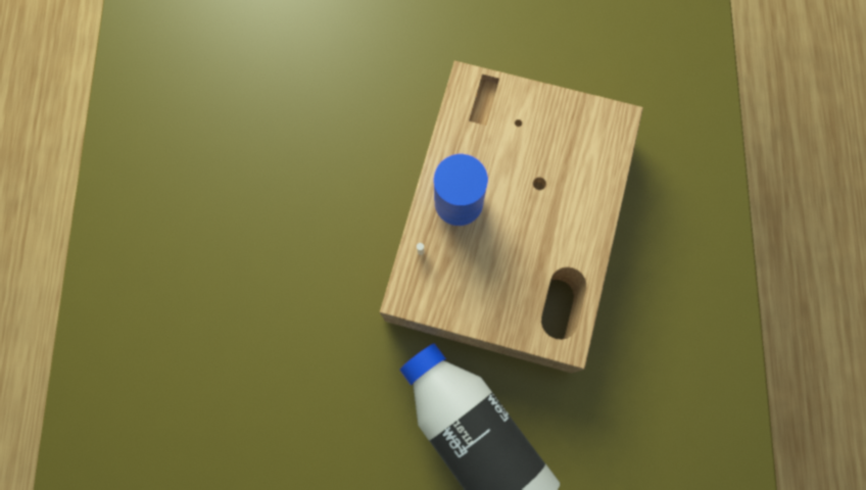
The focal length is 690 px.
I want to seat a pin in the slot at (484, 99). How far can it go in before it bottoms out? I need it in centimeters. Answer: Approximately 1.0 centimetres.
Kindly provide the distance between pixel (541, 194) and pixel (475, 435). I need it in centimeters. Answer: Approximately 17.0 centimetres.
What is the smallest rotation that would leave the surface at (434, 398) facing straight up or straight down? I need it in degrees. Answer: Approximately 35 deg.
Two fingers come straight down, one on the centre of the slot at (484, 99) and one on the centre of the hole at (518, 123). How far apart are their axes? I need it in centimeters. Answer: Approximately 3.0 centimetres.
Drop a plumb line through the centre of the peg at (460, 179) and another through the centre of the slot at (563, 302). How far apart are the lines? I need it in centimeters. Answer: Approximately 10.0 centimetres.
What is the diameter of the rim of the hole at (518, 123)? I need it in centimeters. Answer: Approximately 0.6 centimetres.
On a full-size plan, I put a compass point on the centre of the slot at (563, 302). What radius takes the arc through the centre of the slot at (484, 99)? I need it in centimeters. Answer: Approximately 15.7 centimetres.
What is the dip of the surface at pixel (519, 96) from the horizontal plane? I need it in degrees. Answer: Approximately 0 deg.
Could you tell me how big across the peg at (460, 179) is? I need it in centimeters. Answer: Approximately 3.4 centimetres.
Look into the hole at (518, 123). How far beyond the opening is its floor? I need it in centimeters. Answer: Approximately 0.8 centimetres.
